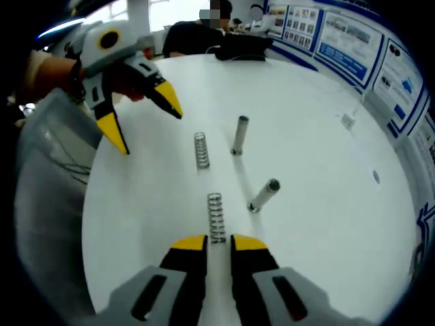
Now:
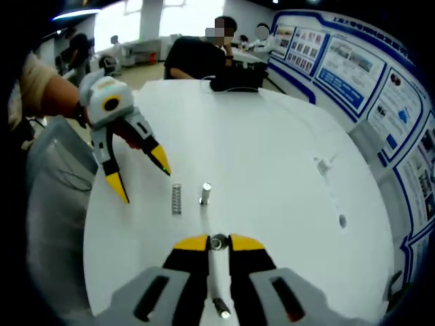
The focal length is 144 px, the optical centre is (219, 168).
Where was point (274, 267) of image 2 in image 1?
on the gripper
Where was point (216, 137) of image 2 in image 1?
[232, 92]
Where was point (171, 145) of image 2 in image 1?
[183, 102]
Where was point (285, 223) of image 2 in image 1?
[327, 173]
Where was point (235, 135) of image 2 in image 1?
[252, 90]
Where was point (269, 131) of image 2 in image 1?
[285, 89]
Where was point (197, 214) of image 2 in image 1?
[226, 166]
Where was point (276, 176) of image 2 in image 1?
[306, 126]
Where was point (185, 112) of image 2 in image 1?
[194, 76]
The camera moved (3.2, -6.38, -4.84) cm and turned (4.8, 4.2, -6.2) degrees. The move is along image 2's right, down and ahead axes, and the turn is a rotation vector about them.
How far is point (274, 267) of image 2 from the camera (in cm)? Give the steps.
Match in image 1: it moves with the camera, so can't triangulate
Depth by eye ≈ 5.7 cm
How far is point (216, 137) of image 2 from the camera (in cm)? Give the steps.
Match in image 1: (232, 92)
Lens distortion: too large to triangulate
Depth by eye ≈ 34.8 cm
